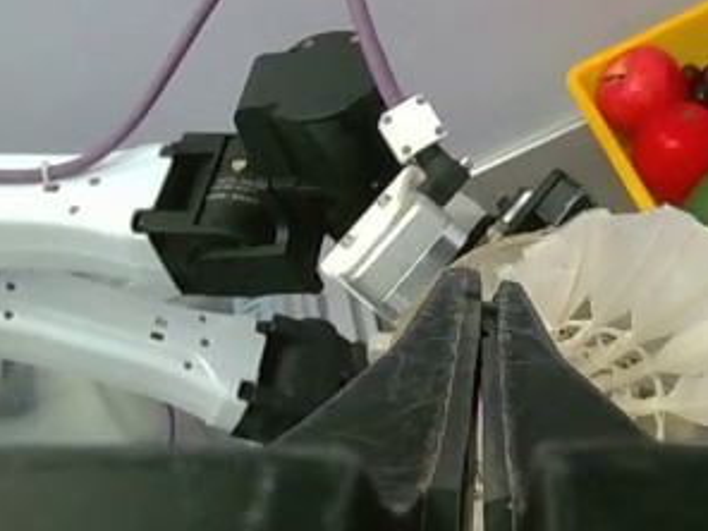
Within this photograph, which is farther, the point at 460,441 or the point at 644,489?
the point at 460,441

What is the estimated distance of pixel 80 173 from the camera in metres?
0.51

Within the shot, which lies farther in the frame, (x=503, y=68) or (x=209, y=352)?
(x=503, y=68)

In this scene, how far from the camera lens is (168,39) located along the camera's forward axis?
812 millimetres

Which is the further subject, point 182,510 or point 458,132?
point 458,132

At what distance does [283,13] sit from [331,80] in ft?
1.41

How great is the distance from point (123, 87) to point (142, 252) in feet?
1.31

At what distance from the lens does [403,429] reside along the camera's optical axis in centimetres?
8.8

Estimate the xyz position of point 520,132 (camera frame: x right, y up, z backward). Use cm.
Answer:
(16.4, 13.1, -90.6)

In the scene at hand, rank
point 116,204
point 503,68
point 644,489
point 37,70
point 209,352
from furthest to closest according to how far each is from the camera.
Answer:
point 503,68
point 37,70
point 209,352
point 116,204
point 644,489

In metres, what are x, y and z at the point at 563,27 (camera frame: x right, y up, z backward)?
(0.196, 0.224, -0.850)

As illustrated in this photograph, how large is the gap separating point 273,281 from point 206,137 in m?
0.09

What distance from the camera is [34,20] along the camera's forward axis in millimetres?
785

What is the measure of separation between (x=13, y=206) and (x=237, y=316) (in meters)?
0.18

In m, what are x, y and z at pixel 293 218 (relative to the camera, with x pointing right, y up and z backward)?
(-0.028, 0.023, -0.454)

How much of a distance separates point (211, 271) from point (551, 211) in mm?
184

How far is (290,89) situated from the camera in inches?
16.08

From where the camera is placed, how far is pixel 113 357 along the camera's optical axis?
1.987ft

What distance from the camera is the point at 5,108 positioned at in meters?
0.84

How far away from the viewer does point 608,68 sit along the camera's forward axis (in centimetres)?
77.0

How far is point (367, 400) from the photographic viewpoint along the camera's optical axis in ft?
0.31

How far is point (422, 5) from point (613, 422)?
30.37 inches

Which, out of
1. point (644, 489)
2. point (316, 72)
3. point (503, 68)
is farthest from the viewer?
point (503, 68)
